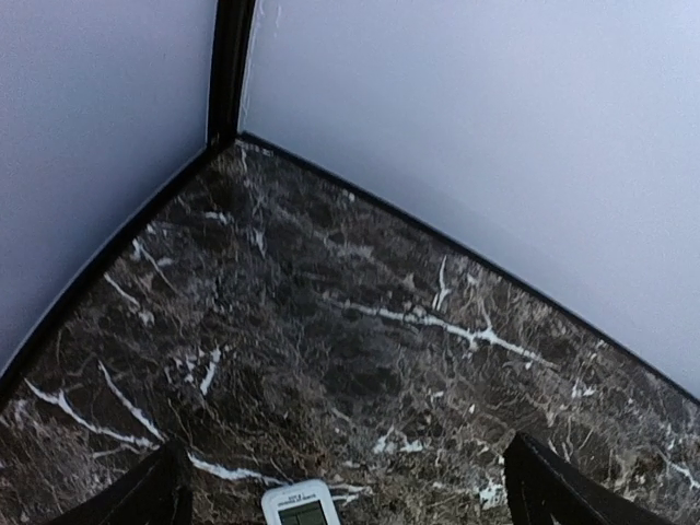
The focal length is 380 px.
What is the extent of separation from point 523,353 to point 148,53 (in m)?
0.485

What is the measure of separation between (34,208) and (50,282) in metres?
0.083

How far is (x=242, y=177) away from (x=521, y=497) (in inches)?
15.34

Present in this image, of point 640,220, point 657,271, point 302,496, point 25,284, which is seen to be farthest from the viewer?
point 657,271

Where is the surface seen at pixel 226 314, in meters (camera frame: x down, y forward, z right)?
(0.043, 0.309, -0.097)

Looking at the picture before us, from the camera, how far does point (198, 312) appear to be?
30.3cm

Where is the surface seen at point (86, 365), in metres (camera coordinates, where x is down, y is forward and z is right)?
(0.082, 0.248, -0.205)

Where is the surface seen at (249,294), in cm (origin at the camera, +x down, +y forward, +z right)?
(2.7, 32.5, -8.0)

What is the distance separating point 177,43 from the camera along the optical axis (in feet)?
1.005

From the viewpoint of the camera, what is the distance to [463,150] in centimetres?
36.8

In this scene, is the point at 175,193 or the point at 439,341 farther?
the point at 175,193

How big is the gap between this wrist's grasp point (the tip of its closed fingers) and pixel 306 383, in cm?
20.9

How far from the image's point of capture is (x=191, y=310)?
302mm

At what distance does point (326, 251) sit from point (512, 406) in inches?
9.65

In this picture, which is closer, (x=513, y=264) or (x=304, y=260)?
(x=304, y=260)

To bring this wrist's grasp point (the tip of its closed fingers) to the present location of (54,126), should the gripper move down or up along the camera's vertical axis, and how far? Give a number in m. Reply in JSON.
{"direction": "up", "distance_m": 0.160}

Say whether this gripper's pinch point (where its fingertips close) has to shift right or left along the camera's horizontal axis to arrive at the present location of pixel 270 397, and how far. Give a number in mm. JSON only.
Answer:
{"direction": "left", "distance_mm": 58}

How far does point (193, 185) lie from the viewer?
1.229 ft

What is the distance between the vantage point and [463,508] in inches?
10.34

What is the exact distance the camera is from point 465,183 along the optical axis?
1.291 feet

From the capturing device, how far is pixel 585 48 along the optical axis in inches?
9.46

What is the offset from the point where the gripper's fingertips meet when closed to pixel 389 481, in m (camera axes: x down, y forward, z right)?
(0.120, 0.172, 0.037)

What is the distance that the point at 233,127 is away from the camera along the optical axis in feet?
1.487

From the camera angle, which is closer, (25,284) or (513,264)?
(25,284)

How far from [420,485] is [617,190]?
34.5 centimetres

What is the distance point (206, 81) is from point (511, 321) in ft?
1.474

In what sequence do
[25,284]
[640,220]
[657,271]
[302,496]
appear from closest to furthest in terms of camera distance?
[302,496] → [25,284] → [640,220] → [657,271]
